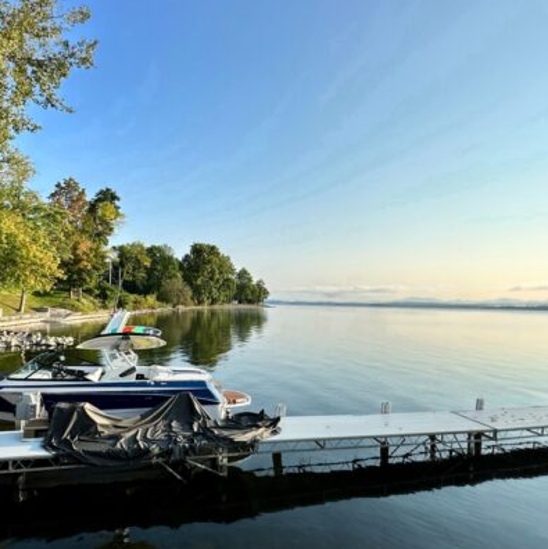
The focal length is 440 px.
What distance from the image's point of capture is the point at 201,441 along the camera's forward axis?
10.2 m

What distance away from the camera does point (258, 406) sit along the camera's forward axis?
18583mm

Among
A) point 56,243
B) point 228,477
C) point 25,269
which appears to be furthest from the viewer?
point 56,243

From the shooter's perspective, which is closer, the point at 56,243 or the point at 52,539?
the point at 52,539

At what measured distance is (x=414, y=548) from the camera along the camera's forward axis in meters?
8.03

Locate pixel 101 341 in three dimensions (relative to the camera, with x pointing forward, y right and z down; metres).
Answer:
(14.58, -5.62, 2.26)

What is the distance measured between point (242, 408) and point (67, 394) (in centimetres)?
591

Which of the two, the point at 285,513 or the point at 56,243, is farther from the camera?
the point at 56,243

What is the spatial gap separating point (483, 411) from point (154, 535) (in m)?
11.2

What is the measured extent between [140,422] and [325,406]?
1015 cm

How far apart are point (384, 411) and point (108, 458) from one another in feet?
26.5

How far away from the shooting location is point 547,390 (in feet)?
76.9

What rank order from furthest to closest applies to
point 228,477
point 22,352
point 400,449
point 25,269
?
point 25,269
point 22,352
point 400,449
point 228,477

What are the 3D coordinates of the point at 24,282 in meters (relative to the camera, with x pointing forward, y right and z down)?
(41.12, -22.66, 0.85)

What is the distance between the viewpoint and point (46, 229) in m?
50.4

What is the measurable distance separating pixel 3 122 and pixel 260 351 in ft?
80.4

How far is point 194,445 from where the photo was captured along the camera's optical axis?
33.3 ft

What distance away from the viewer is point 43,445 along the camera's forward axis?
9.62 m

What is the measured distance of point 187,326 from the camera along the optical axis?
198 ft

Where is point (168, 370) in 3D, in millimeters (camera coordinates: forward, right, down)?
(14176, -3381, 3164)

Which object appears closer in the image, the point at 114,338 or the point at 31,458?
the point at 31,458

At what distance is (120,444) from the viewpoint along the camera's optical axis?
9675 mm

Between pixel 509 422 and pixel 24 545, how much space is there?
42.7 ft
